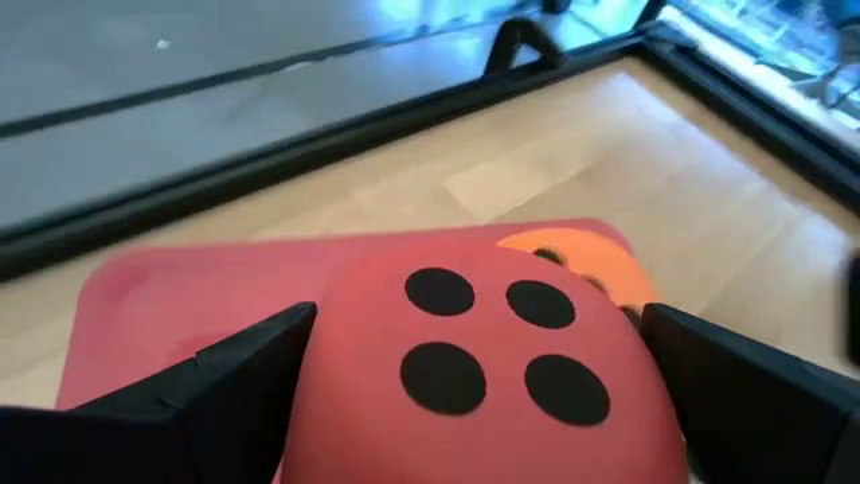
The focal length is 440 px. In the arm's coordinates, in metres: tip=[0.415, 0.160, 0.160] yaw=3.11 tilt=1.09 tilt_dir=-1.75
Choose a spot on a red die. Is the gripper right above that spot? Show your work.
Red die: at (485, 356)
Spot straight below the gripper: (474, 322)
Offset right in the picture ≈ -0.006 m (measured in the arm's xy plane; from this camera angle, the point appears right of the landing spot)
Offset up in the picture ≈ -0.021 m
Picture right, in the arm's axes = (cos(yaw), sin(yaw)) = (cos(3.11), sin(3.11)) = (-1.000, 0.032)
Picture up, in the arm's axes = (-sin(yaw), cos(yaw)) = (-0.032, -1.000)
Move = offset right × picture right + offset up × picture up = -0.006 × (-1.000, 0.032) + (-0.021) × (-0.032, -1.000) = (0.007, 0.021) m
Target = tip + move = (0.415, 0.160) + (0.007, 0.021) = (0.422, 0.181) m
Length of the move = √(0.007² + 0.021²) = 0.022 m
Lined up (within 0.02 m)? 0.022 ≥ 0.02, so no
